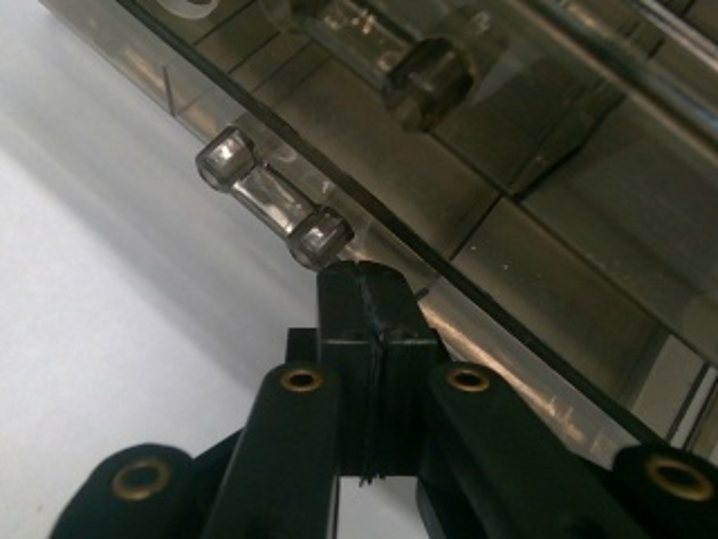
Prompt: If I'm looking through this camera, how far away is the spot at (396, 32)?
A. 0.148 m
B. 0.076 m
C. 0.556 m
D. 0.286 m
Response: B

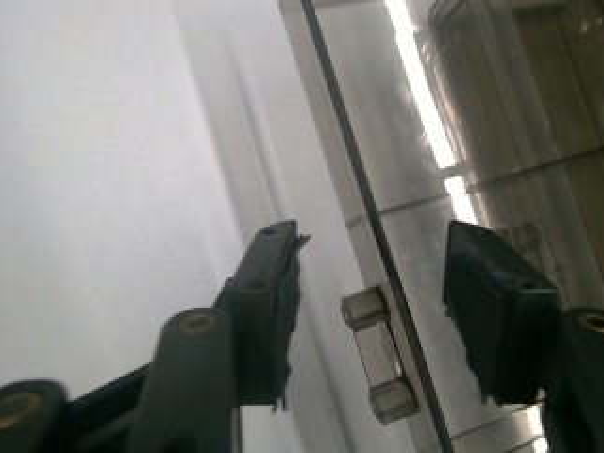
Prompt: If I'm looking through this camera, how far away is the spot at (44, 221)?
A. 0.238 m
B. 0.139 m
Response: B

